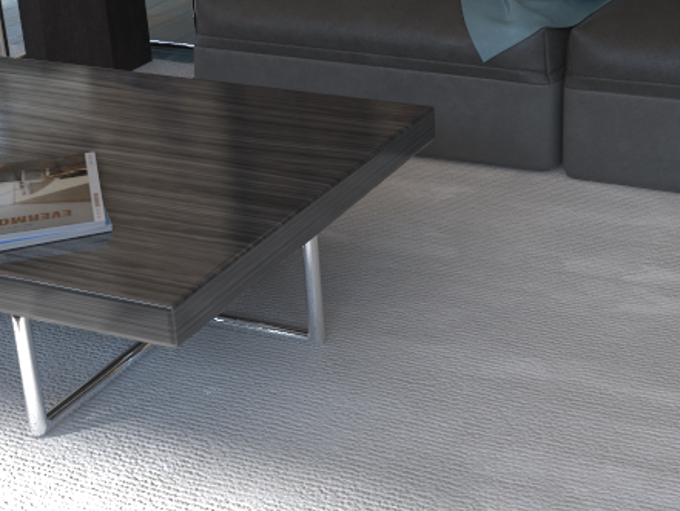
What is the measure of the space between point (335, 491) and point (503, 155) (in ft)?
4.22

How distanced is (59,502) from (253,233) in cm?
49

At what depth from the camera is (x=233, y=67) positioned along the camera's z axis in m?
3.44

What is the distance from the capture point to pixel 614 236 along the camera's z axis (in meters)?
2.81

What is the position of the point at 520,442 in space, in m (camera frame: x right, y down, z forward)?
(0.29, 0.29, 2.16)

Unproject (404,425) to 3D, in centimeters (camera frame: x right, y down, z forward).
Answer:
(11, 27, 222)

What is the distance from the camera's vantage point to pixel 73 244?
7.20 ft

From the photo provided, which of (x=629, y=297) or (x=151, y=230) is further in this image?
(x=629, y=297)

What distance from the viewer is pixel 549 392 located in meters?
2.28

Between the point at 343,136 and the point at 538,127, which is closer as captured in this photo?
the point at 343,136

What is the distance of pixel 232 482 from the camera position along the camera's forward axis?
212 centimetres

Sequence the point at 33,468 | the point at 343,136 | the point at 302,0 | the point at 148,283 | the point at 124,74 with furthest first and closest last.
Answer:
the point at 302,0 > the point at 124,74 > the point at 343,136 > the point at 33,468 > the point at 148,283

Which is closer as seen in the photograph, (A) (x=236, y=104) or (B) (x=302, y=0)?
(A) (x=236, y=104)

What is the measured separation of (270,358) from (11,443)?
1.49ft

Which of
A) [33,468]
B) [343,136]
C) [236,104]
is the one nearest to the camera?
[33,468]

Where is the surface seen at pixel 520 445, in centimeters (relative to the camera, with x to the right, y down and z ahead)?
(28, 30, 216)

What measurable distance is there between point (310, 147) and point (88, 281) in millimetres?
594

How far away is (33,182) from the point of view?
93.7 inches

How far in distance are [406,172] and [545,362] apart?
0.95 metres

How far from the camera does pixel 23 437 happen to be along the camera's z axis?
2.28 m

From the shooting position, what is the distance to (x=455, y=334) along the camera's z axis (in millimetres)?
2477

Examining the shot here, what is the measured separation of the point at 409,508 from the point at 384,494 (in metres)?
0.05

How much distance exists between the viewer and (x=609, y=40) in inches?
116
